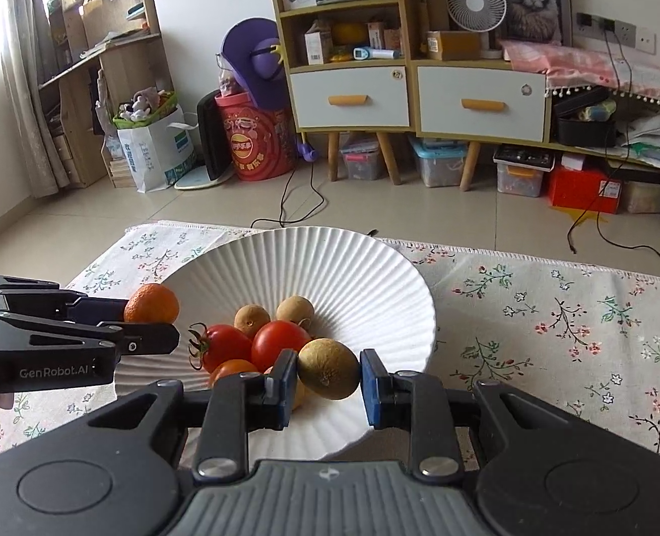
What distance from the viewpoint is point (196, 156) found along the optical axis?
159.9 cm

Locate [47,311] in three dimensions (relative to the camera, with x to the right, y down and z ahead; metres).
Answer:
(-0.170, 0.026, 0.178)

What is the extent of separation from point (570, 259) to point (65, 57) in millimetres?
2726

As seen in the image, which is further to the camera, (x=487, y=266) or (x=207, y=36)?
(x=207, y=36)

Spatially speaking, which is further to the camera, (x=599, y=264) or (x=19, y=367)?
(x=599, y=264)

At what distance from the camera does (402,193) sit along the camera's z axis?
44.59 inches

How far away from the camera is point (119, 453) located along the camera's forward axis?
0.05m

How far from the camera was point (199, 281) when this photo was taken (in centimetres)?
28.8

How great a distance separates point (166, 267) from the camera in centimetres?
37.5

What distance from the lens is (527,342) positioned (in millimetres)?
234

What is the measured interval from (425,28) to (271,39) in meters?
0.51

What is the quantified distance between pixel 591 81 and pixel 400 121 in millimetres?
571

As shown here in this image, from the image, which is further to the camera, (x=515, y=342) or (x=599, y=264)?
(x=599, y=264)

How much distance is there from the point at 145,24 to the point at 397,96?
4.400 feet

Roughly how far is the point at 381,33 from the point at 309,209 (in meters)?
0.61

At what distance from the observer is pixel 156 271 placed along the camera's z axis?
371 mm

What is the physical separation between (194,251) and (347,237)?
18.5 cm

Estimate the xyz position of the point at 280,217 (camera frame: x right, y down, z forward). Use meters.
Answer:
(-0.146, -0.149, 1.097)

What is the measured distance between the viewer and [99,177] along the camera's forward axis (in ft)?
6.13

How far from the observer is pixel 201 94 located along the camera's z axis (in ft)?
4.86

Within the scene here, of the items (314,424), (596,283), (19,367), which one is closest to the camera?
(19,367)

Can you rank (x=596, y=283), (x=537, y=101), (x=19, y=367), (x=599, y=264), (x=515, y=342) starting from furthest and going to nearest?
1. (x=537, y=101)
2. (x=599, y=264)
3. (x=596, y=283)
4. (x=515, y=342)
5. (x=19, y=367)

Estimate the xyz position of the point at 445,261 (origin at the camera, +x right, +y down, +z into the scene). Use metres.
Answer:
(0.098, -0.005, 0.309)
